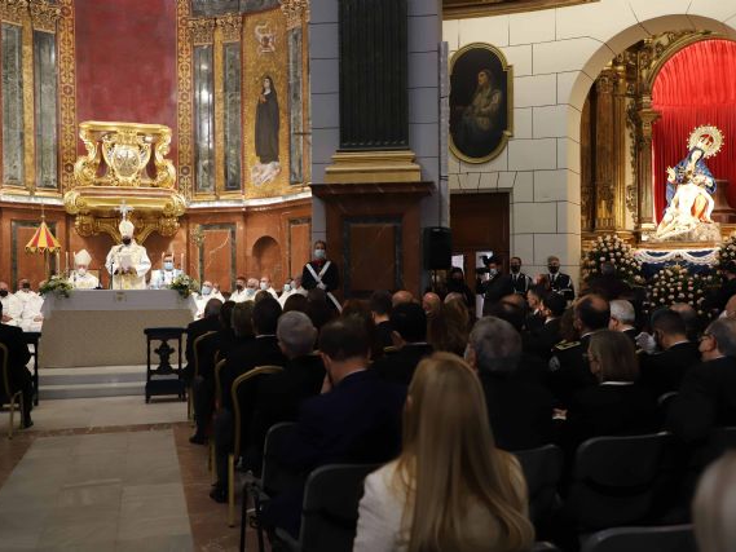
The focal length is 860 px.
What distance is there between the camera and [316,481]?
269cm

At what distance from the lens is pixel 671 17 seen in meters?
13.0

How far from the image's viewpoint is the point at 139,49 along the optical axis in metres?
19.0

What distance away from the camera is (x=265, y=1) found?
18.4 meters

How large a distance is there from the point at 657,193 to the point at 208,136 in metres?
9.57

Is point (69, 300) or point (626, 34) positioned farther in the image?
point (626, 34)

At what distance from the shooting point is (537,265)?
45.0ft

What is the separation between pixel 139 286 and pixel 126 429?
16.6ft

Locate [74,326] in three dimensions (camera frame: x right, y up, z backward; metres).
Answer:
(-3.68, -0.63, -10.78)

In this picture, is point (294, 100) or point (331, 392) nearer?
point (331, 392)

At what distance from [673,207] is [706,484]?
15.1 metres

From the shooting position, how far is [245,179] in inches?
743

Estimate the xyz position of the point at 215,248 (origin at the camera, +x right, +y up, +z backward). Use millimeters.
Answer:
(-3355, 597, -18909)

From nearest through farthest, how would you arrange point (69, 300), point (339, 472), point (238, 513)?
1. point (339, 472)
2. point (238, 513)
3. point (69, 300)

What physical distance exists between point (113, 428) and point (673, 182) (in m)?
11.4

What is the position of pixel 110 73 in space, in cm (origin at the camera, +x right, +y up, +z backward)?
(-564, 445, -1882)

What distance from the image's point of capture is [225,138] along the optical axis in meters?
19.0

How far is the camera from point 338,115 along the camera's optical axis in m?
9.56

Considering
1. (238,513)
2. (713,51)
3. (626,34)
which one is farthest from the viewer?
(713,51)

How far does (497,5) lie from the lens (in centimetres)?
1380

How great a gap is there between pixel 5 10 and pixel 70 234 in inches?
183

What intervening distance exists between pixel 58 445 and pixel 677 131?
13.1m
